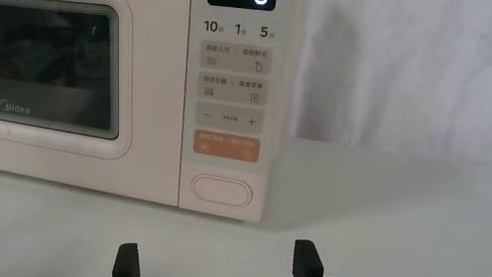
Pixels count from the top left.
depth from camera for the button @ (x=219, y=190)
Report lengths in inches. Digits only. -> 14.2
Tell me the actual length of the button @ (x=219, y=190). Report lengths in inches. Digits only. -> 2.2
